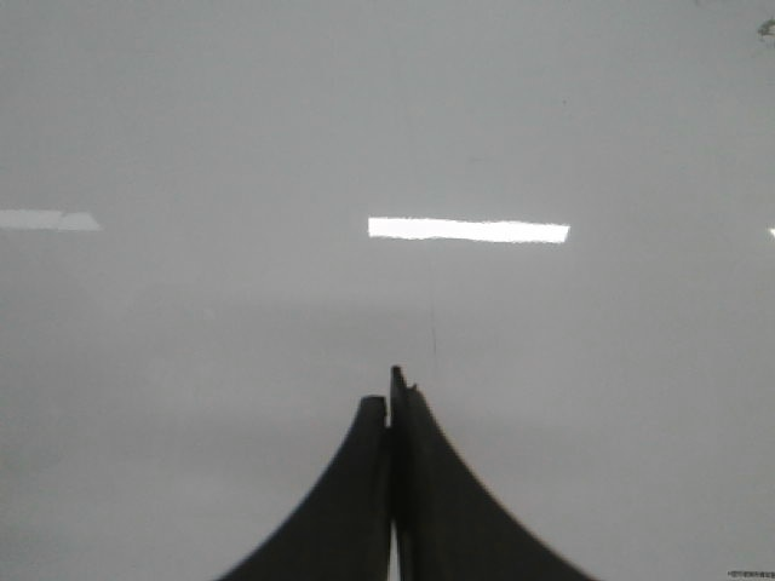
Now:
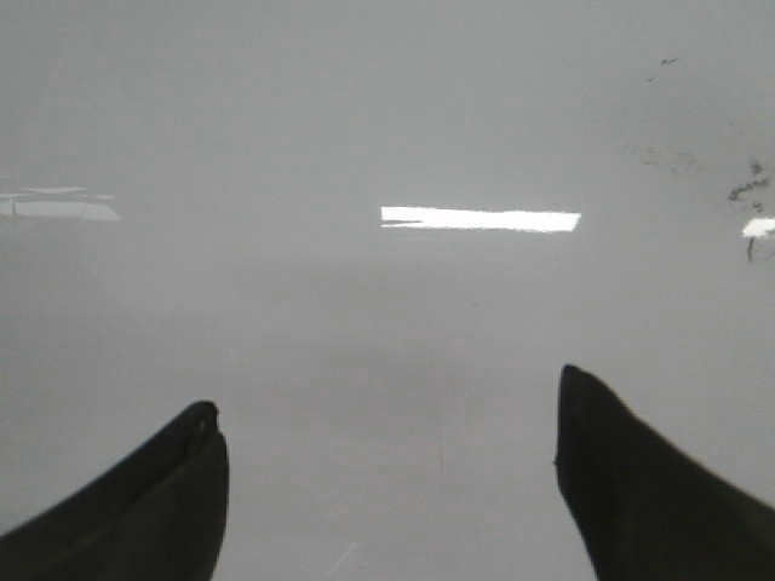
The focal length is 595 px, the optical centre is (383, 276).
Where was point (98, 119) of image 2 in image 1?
out of view
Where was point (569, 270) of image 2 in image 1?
[581, 117]
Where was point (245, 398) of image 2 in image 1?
[205, 277]
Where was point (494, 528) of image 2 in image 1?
[498, 424]
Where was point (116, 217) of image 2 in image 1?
[55, 66]
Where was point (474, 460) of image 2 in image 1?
[473, 344]
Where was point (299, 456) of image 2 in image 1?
[269, 345]
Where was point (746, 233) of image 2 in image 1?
out of view
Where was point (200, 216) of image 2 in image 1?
[152, 62]
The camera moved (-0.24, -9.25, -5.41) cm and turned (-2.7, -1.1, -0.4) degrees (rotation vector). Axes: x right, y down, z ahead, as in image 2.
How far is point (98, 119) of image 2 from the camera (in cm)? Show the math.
Match in image 1: out of view, so can't triangulate
Estimated depth ≈ 37.3 cm
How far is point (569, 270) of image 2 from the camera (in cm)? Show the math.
Match in image 1: (581, 117)
Lens distortion: small
With the camera's turn undone = (581, 117) rotated by (2.7, 1.1, 0.4) degrees = (598, 87)
Disparity in y = 87 - 270 = -183 px
Pixels from centre = 87 - 276 = -189 px
Depth = (focal length × move down - pixels from centre × move ahead) / disparity = (595 × (-9.25) - (-189) × (-5.41)) / (-183) = (-5503.75 - 1022.49) / (-183) = -6526.24 / (-183) = 35.7 cm
